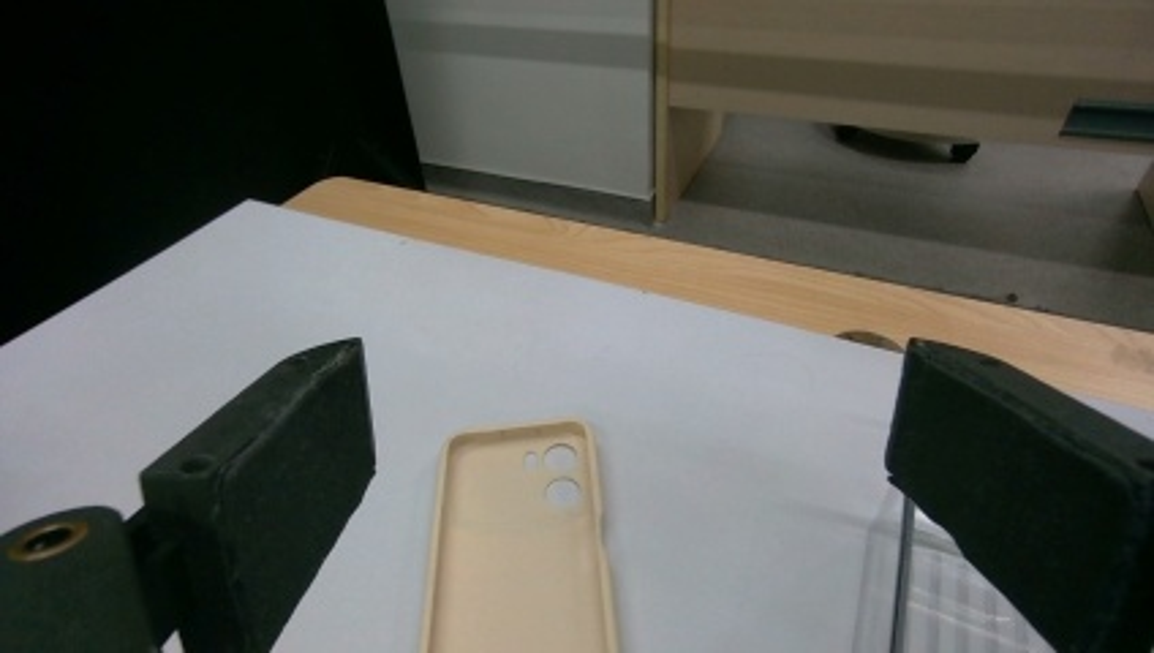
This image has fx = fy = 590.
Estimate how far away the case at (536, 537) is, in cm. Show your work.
Actual size ≈ 8.0 cm
Opposite edges: (431, 537), (602, 537)
Size in the image = 602 − 431 = 171 px
Depth = focal length × actual size ÷ size in the image = 590 × 8.0 ÷ 171 = 27.6 cm
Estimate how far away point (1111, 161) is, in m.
1.71
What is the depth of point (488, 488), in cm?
30.1
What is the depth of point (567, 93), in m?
1.50
